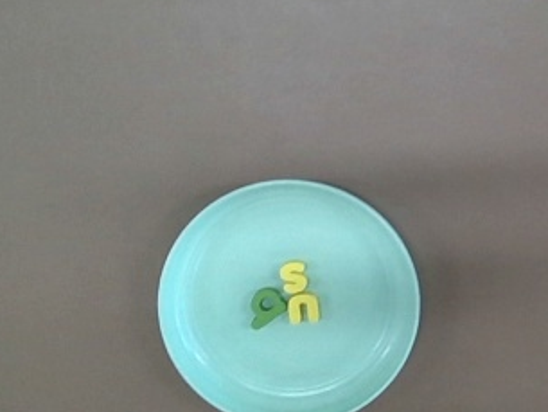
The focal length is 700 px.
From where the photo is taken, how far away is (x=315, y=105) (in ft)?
1.750

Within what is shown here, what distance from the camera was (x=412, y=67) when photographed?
51.8cm

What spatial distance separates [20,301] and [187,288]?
0.137 m

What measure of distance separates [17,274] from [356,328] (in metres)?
0.271

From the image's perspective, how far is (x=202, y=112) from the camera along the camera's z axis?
0.545 meters

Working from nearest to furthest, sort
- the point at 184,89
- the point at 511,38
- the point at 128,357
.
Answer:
the point at 511,38 → the point at 184,89 → the point at 128,357

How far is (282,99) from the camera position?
21.09 inches

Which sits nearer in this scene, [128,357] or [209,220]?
[209,220]

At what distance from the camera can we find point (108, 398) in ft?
1.969

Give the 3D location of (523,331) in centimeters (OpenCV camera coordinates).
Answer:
(20.2, 10.3, 54.5)

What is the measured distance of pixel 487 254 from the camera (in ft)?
1.763

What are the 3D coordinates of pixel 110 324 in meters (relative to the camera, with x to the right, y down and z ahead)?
(-0.128, 0.094, 0.587)

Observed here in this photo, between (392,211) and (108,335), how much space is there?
0.815ft

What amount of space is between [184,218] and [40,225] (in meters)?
0.111

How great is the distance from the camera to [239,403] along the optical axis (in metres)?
0.569

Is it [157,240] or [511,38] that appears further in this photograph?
[157,240]

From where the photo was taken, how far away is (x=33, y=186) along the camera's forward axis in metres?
0.572

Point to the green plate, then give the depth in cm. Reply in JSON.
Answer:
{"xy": [220, 353], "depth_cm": 57.1}
